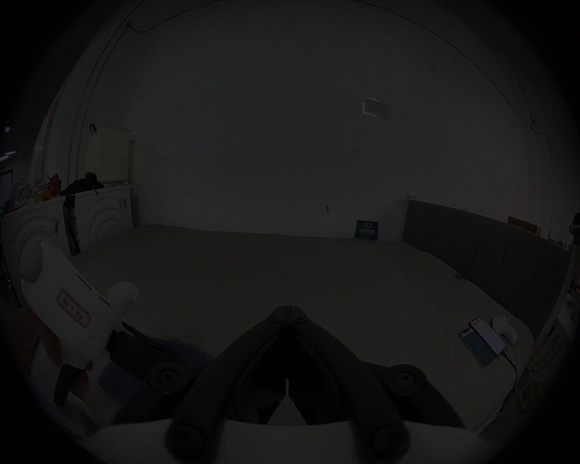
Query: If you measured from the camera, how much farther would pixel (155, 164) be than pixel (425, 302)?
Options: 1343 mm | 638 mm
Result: 638 mm
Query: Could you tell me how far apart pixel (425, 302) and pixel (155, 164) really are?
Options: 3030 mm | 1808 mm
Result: 1808 mm
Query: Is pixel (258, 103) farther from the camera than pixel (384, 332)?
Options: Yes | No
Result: Yes
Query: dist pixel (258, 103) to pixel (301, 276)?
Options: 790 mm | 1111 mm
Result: 1111 mm
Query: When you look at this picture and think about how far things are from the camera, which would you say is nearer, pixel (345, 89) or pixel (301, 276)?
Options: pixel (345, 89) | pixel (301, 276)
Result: pixel (301, 276)
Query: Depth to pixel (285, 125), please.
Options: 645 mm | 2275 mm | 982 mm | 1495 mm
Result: 982 mm
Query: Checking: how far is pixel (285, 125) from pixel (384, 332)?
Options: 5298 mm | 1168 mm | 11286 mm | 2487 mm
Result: 1168 mm
